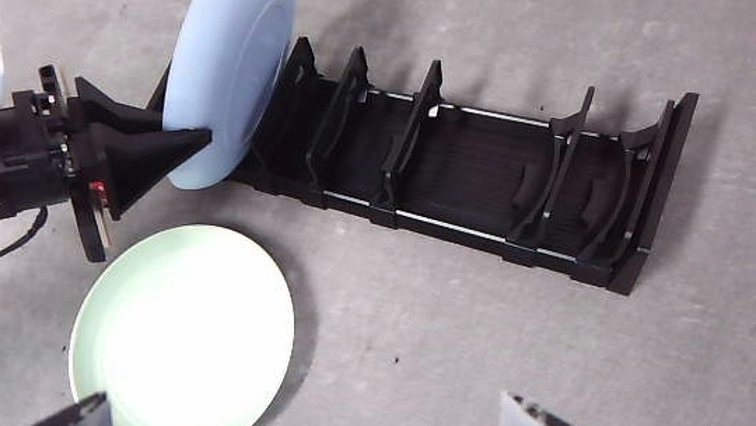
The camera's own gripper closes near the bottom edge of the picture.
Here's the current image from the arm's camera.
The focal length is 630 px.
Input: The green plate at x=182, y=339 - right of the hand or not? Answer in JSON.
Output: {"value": false}
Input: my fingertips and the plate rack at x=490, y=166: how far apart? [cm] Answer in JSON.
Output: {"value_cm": 42.1}
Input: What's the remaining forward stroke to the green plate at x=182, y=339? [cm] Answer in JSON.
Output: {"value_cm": 37.4}
